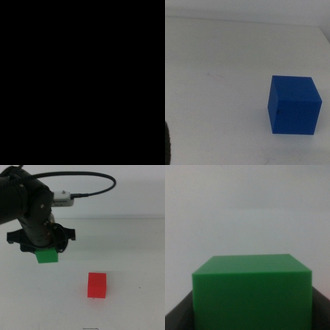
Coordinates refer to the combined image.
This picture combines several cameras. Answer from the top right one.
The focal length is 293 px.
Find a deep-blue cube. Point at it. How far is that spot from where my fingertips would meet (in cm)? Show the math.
Where the fingertips would meet: at (258, 139), depth ~ 11.9 cm
Deep-blue cube: at (294, 104), depth ~ 32.2 cm
Ahead = object depth - fingertip depth = 32.2 - 11.9 = 20.3 cm
Right of the fingertips ~ 5.2 cm
Down from the fingertips ~ 1.6 cm
Straight-line distance = sqrt(ahead**2 + right**2 + down**2) = sqrt(20.3**2 + 5.2**2 + 1.6**2) = 21.0 cm
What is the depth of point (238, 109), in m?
0.378
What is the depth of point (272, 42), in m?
0.564
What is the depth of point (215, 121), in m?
0.354
